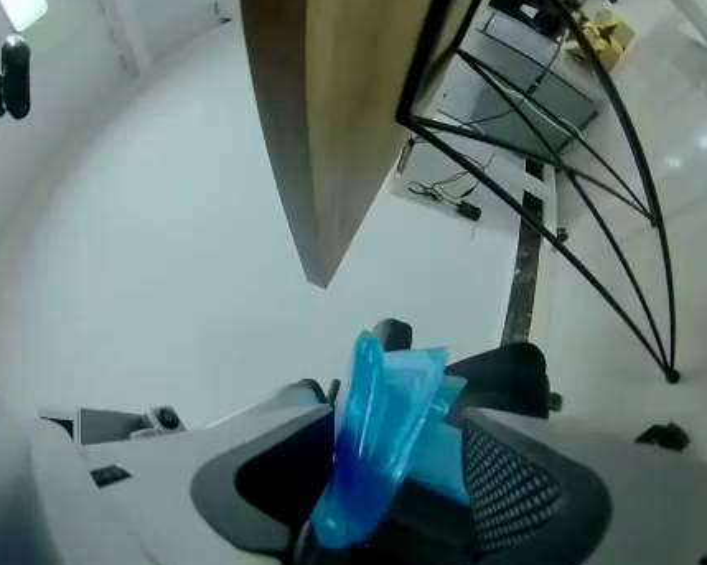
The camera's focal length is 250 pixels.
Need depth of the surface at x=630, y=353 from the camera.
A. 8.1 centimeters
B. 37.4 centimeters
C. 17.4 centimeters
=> B. 37.4 centimeters
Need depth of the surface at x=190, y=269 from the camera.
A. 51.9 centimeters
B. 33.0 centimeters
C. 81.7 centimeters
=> C. 81.7 centimeters
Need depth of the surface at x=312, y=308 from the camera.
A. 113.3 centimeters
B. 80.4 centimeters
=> B. 80.4 centimeters
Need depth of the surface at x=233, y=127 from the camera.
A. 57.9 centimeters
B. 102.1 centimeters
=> B. 102.1 centimeters
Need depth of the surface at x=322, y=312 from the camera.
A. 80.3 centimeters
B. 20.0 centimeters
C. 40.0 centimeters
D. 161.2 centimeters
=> A. 80.3 centimeters
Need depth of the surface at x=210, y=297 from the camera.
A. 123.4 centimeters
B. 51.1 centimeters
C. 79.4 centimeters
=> C. 79.4 centimeters
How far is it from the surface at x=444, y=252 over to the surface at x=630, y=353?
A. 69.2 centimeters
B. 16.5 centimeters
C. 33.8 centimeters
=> A. 69.2 centimeters
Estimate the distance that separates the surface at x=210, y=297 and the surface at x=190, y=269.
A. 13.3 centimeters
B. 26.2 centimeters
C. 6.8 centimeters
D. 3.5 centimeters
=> A. 13.3 centimeters
